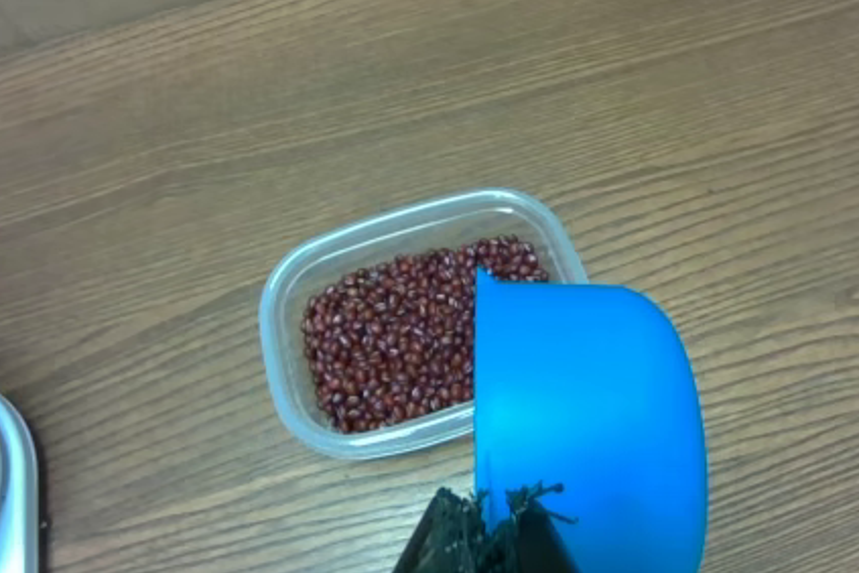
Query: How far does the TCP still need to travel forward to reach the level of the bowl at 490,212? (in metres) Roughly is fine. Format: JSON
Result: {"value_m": 0.27}
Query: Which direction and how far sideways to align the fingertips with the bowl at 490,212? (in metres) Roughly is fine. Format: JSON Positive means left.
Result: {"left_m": 0.01}
